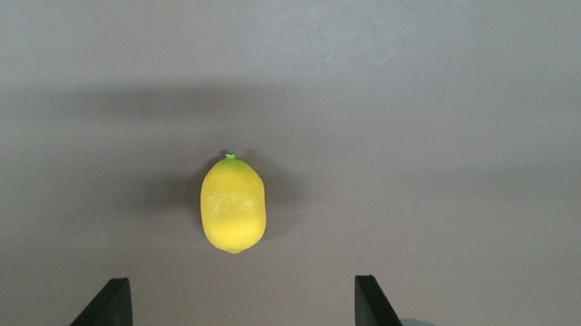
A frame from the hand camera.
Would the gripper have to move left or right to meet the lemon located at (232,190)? left
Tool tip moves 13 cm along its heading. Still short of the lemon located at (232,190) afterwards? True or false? true
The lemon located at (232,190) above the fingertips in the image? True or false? true
